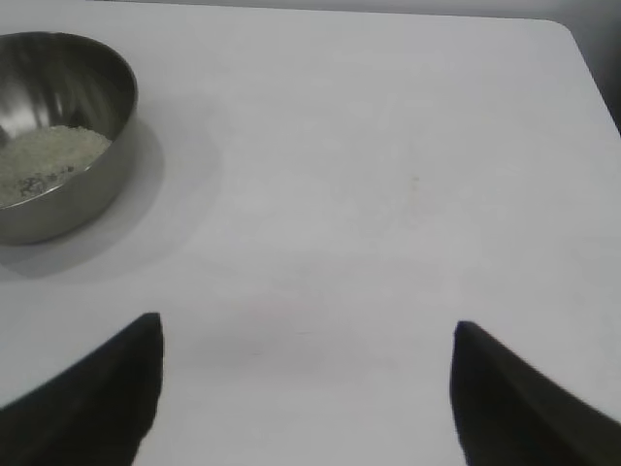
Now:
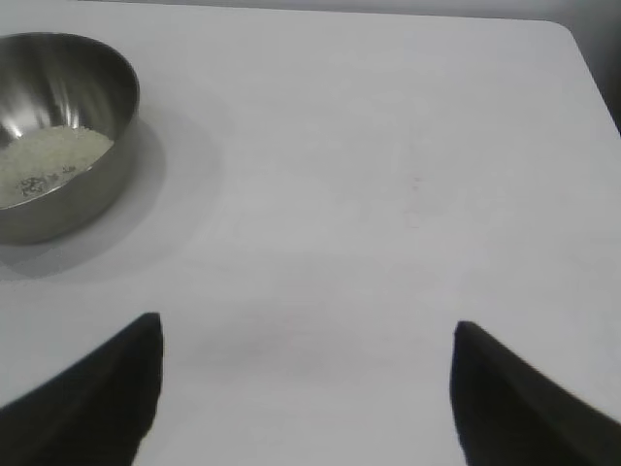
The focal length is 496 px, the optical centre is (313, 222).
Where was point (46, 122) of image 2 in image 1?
[44, 122]
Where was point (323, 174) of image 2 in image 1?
[322, 174]
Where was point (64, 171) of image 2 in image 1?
[62, 171]
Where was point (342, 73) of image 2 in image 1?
[340, 73]
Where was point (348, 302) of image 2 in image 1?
[347, 302]
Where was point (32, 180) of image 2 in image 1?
[30, 180]
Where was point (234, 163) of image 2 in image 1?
[232, 163]
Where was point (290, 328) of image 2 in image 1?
[289, 328]
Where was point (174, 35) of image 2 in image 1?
[172, 35]
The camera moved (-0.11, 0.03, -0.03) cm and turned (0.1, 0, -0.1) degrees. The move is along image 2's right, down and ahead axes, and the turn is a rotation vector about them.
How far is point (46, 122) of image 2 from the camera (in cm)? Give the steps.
Same point in image 1: (44, 122)
Lens distortion: small
With the camera's turn undone = (44, 122) rotated by (-0.1, 0, 0.1) degrees = (44, 122)
Shift in x = 44 - 46 = -2 px, too small to triangulate
Depth by eye ≈ 46.5 cm
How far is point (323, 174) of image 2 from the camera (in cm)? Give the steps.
Same point in image 1: (322, 174)
Lens distortion: small
With the camera's turn undone = (322, 174) rotated by (-0.1, 0, 0.1) degrees = (322, 175)
Shift in x = 322 - 323 = -1 px, too small to triangulate
Depth by eye ≈ 44.7 cm
